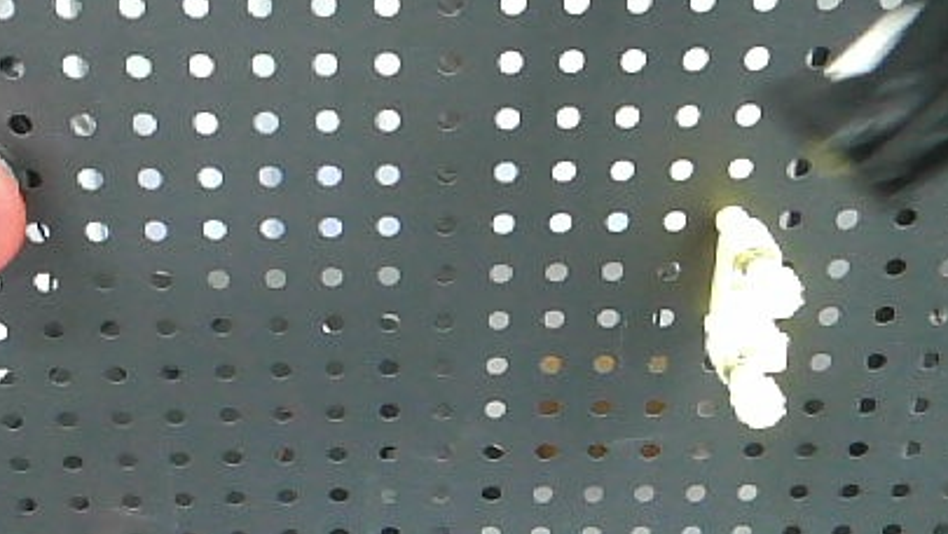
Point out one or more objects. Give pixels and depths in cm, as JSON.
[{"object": "black perforated pegboard panel", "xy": [179, 242], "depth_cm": 31.5}]
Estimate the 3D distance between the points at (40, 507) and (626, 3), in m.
0.231
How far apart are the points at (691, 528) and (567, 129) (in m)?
0.145
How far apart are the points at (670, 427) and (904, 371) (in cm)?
7.1
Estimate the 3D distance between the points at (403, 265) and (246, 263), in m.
0.044
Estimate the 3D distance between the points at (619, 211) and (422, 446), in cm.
9.5
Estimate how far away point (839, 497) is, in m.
0.361
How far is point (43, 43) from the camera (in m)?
0.288
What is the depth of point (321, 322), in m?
0.328
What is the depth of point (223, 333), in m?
0.328
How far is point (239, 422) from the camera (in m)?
0.343
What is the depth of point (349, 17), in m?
0.289
